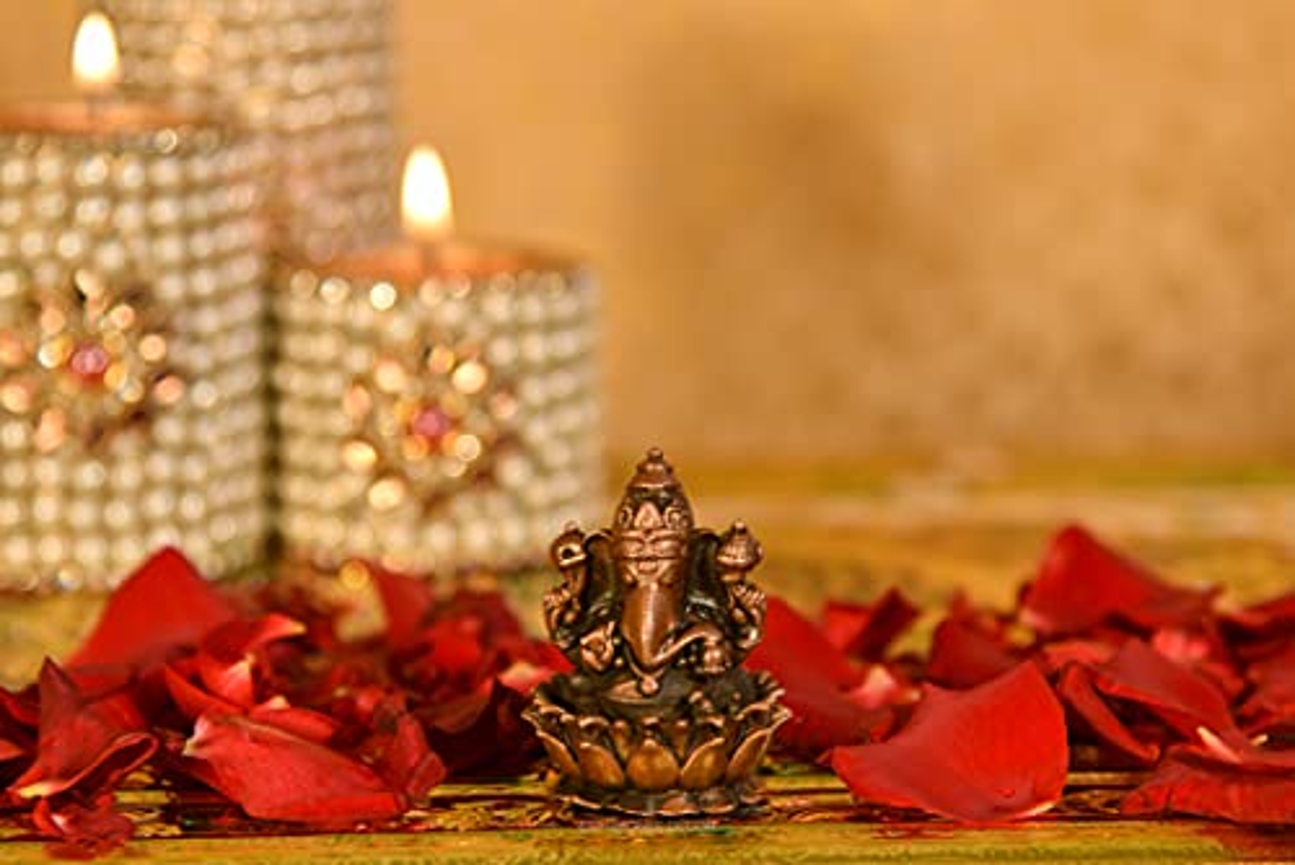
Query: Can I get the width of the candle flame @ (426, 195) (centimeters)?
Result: 1.0
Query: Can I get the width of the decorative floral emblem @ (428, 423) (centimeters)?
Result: 3.4
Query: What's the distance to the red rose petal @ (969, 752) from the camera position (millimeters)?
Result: 716
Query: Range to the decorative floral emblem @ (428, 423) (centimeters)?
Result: 90.3
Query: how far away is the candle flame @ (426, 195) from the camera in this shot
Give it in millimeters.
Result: 925
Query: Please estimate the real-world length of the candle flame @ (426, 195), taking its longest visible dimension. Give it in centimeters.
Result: 2.1
